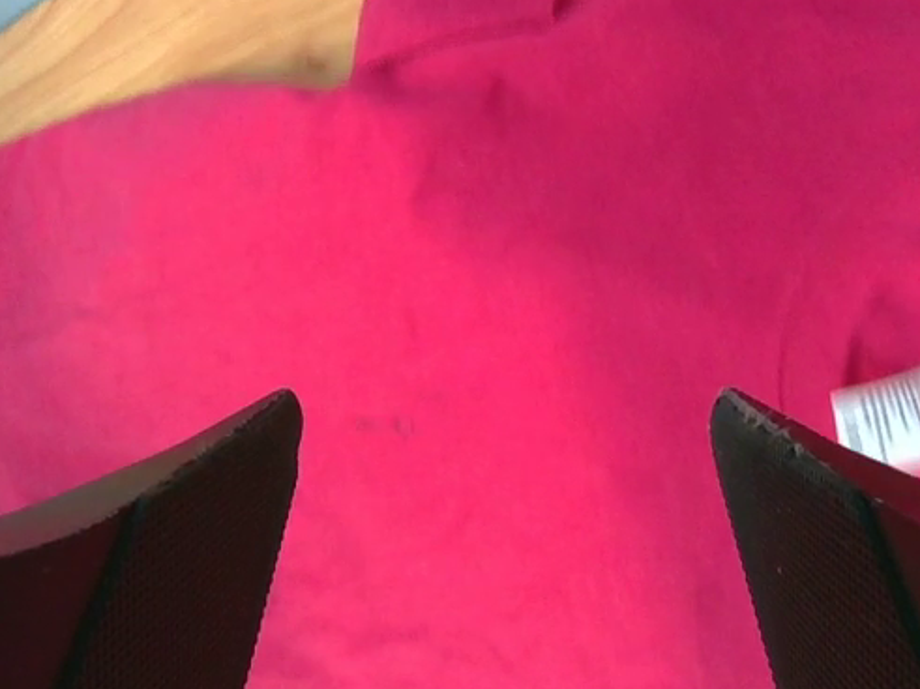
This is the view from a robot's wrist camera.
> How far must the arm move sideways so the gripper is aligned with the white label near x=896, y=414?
12.3 centimeters right.
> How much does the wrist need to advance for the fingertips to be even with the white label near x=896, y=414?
4.3 centimeters.
